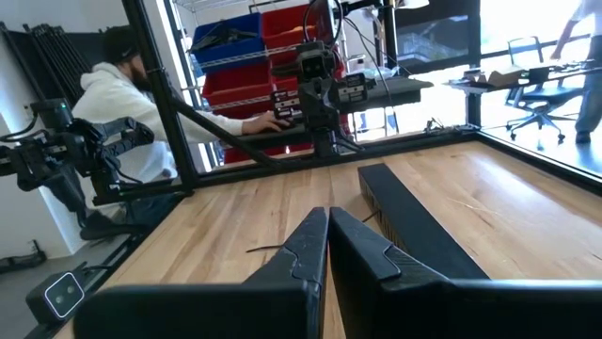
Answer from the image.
The spot at pixel (500,236) or the spot at pixel (573,93), farther from camera?
Answer: the spot at pixel (573,93)
camera to the spot at pixel (234,26) distance pls
Answer: about 196.6 cm
Distance from camera: which is greater, the spot at pixel (586,76) or the spot at pixel (506,139)?
Answer: the spot at pixel (586,76)
The spot at pixel (115,260) further away than the spot at pixel (546,236)?
Answer: yes
Compute the norm of the vector from the spot at pixel (586,76) to the spot at pixel (506,139).
Answer: about 231.4 cm
